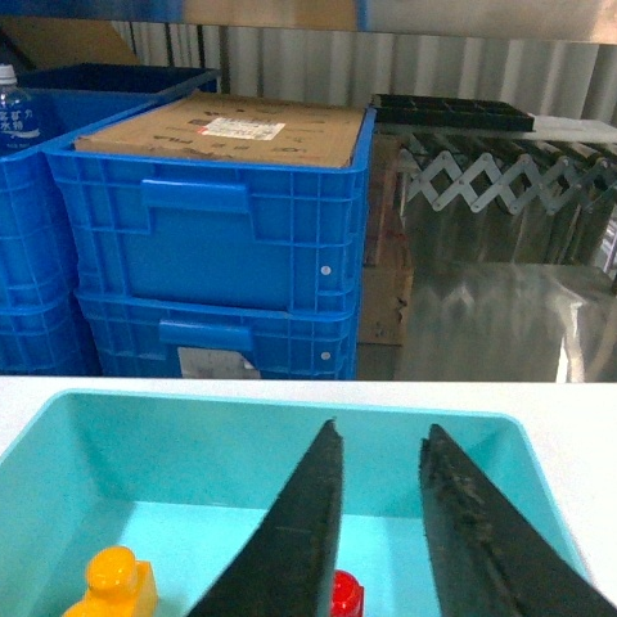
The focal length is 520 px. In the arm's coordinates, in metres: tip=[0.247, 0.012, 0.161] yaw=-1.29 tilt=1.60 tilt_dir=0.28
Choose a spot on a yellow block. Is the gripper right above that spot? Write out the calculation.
Yellow block: at (115, 586)
Where the gripper would land: below the image
Gap right in the image ≈ -0.121 m
Gap up in the image ≈ 0.093 m
Image right, in the arm's axes = (cos(yaw), sin(yaw)) = (cos(-1.29), sin(-1.29)) = (0.277, -0.961)
Image up, in the arm's axes = (-sin(yaw), cos(yaw)) = (0.961, 0.277)
Move = gap right · image right + gap up · image up = -0.121 · (0.277, -0.961) + 0.093 · (0.961, 0.277) = (0.056, 0.142) m
New position = tip + move = (0.247, 0.012) + (0.056, 0.142) = (0.303, 0.154) m
Length of the move = √(0.056² + 0.142²) = 0.153 m
Lined up (within 0.02 m)? 0.153 ≥ 0.02, so no
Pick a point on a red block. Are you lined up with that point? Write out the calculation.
Red block: at (346, 593)
Where the gripper would land: below the image
Gap right in the image ≈ 0.001 m
Gap up in the image ≈ 0.086 m
Image right, in the arm's axes = (cos(yaw), sin(yaw)) = (cos(-1.29), sin(-1.29)) = (0.277, -0.961)
Image up, in the arm's axes = (-sin(yaw), cos(yaw)) = (0.961, 0.277)
Move = gap right · image right + gap up · image up = 0.001 · (0.277, -0.961) + 0.086 · (0.961, 0.277) = (0.083, 0.023) m
New position = tip + move = (0.247, 0.012) + (0.083, 0.023) = (0.330, 0.035) m
Length of the move = √(0.083² + 0.023²) = 0.086 m
Lined up (within 0.02 m)? 0.086 ≥ 0.02, so no
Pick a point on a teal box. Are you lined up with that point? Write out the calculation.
Teal box: at (31, 450)
Where the gripper would land: below the image
Gap right in the image ≈ -0.193 m
Gap up in the image ≈ 0.159 m
Image right, in the arm's axes = (cos(yaw), sin(yaw)) = (cos(-1.29), sin(-1.29)) = (0.277, -0.961)
Image up, in the arm's axes = (-sin(yaw), cos(yaw)) = (0.961, 0.277)
Move = gap right · image right + gap up · image up = -0.193 · (0.277, -0.961) + 0.159 · (0.961, 0.277) = (0.099, 0.230) m
New position = tip + move = (0.247, 0.012) + (0.099, 0.230) = (0.346, 0.242) m
Length of the move = √(0.099² + 0.230²) = 0.250 m
Lined up (within 0.02 m)? 0.250 ≥ 0.02, so no
